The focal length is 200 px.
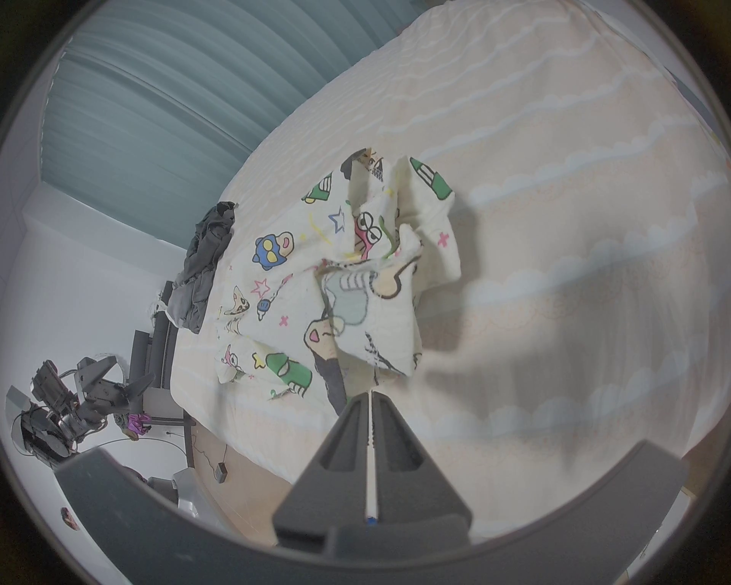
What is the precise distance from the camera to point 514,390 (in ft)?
0.283

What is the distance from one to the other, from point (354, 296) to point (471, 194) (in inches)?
5.06

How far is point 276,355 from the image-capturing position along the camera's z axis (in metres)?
0.131

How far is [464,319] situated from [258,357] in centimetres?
16.6

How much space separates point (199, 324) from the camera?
18.55 inches

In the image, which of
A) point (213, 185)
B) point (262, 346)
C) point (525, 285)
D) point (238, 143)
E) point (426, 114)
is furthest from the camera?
point (213, 185)

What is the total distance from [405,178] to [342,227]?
0.223ft

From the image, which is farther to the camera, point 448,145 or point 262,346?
point 448,145

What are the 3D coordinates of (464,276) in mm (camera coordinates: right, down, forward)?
(67, -11, 123)

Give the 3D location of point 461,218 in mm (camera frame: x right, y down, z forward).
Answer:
(73, -56, 136)

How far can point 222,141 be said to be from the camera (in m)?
1.054

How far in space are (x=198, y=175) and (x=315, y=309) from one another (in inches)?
81.40

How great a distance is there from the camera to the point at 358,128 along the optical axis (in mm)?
275

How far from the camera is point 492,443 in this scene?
8.3 centimetres

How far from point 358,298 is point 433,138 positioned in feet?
0.666

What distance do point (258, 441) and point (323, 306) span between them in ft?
0.784

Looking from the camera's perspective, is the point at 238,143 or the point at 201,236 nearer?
the point at 201,236

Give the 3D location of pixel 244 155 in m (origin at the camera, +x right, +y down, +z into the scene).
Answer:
(-0.951, -1.088, 1.219)

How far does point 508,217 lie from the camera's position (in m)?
0.114

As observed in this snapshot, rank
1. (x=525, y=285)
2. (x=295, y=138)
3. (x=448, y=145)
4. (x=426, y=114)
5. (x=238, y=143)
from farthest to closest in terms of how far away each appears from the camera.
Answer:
(x=238, y=143) > (x=295, y=138) > (x=426, y=114) > (x=448, y=145) > (x=525, y=285)

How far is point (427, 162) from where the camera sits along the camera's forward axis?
6.61 inches

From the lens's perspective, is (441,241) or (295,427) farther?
(295,427)

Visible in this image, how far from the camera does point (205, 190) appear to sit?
1381mm
